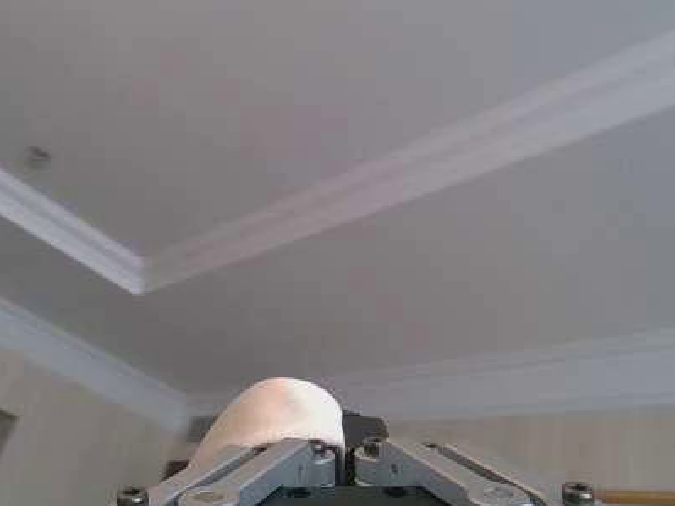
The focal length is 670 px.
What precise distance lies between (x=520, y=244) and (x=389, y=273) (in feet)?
1.584

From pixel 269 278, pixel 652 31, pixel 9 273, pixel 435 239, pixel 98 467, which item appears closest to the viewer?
pixel 652 31

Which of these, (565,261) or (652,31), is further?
(565,261)

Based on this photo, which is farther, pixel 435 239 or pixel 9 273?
pixel 9 273

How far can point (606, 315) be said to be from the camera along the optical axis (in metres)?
2.256

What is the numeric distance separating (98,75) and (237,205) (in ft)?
2.179

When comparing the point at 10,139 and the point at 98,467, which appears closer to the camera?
the point at 10,139

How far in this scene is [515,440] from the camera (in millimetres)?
2452

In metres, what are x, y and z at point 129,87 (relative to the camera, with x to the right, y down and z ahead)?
(-0.633, -0.503, 2.007)

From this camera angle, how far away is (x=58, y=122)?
87.84 inches

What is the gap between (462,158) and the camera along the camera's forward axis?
184.4 centimetres

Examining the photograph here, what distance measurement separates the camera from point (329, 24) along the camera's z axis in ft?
5.442

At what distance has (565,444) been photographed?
2308 mm

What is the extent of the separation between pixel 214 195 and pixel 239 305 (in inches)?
23.77

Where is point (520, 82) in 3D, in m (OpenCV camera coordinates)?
(0.446, -0.419, 1.679)

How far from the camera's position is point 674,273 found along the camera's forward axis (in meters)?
1.980

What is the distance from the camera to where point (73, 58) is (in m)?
1.954

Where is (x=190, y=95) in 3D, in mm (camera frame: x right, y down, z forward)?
(-439, -467, 1977)

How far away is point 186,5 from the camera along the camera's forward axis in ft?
5.579

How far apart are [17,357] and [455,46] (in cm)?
290.6

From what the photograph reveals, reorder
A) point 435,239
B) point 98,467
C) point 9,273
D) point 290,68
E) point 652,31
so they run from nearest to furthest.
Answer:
point 652,31 < point 290,68 < point 435,239 < point 9,273 < point 98,467

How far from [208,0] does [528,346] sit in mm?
1678

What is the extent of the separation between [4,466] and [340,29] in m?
2.880
